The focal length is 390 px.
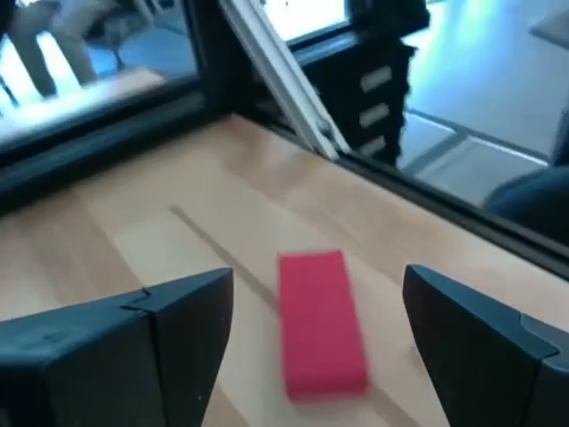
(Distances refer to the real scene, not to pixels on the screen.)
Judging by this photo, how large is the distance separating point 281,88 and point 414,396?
20.2 cm

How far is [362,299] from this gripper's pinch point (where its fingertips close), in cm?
6.1

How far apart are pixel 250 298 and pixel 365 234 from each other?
0.07 meters

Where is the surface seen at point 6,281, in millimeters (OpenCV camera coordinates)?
(-141, 35, 191)

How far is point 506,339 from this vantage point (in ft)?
0.21

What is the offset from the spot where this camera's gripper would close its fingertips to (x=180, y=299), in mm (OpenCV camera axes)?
(-30, -3, -34)

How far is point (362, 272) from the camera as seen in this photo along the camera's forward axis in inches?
6.88

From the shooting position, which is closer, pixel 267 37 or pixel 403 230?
pixel 403 230

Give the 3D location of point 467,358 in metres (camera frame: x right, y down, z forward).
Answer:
(0.036, 0.029, 0.075)

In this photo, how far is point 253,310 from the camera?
164mm

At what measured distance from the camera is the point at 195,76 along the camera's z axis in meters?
0.30

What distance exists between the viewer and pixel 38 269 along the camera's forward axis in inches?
7.72

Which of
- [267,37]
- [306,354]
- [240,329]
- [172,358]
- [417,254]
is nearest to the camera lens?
[172,358]

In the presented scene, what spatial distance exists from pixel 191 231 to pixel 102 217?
60mm

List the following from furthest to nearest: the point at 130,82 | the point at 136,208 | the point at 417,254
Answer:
the point at 130,82 → the point at 136,208 → the point at 417,254

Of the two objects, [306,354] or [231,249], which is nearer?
[306,354]

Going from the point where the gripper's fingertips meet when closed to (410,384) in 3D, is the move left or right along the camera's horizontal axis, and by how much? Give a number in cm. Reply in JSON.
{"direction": "right", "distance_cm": 3.5}

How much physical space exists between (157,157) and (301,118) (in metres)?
0.11

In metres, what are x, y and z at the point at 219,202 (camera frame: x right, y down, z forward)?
(-0.038, -0.007, 0.225)

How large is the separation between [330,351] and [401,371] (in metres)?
0.03

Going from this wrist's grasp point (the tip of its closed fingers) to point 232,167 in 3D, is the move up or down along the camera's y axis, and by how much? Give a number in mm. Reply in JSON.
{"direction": "up", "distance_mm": 50}

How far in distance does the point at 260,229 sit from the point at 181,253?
42 millimetres

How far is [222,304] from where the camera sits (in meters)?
0.09

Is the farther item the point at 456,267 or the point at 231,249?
the point at 231,249

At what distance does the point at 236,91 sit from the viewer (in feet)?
0.99

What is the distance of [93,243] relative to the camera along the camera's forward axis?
208mm

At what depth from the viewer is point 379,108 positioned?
0.44 metres
